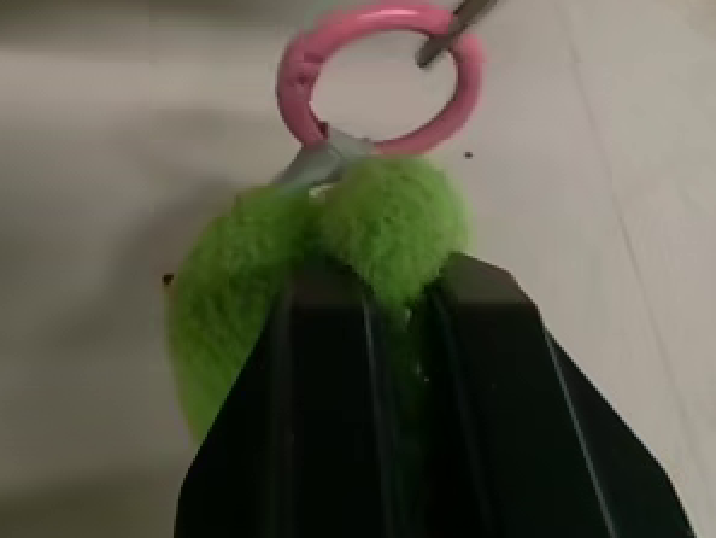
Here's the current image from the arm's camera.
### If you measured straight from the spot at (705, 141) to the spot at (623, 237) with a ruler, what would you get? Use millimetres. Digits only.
77

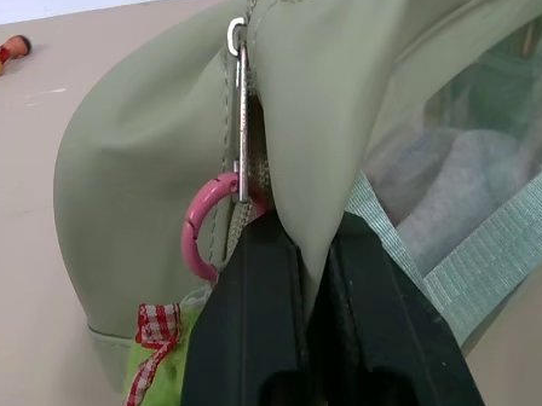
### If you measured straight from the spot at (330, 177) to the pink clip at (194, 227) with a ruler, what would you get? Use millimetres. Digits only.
34

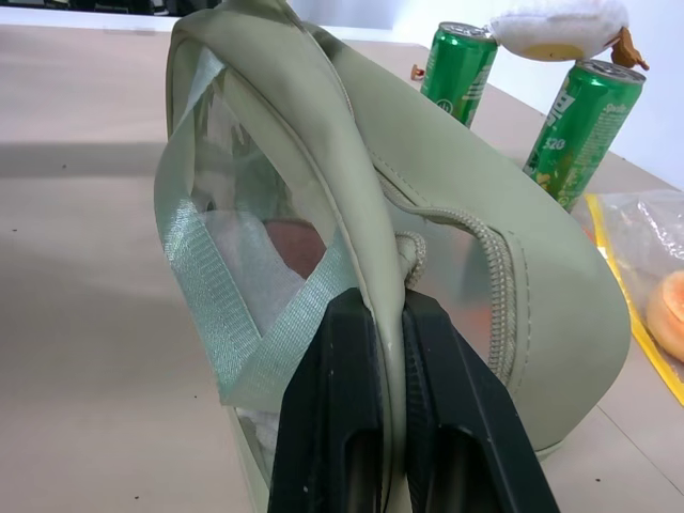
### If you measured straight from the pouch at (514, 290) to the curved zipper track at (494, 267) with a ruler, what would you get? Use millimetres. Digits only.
6

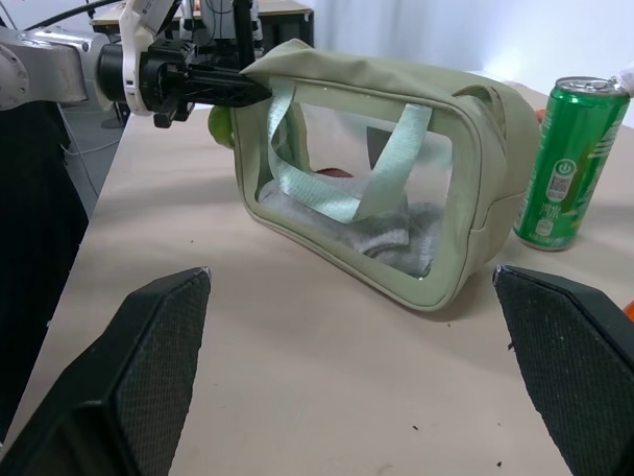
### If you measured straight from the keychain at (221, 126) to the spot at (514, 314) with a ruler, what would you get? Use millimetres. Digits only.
355

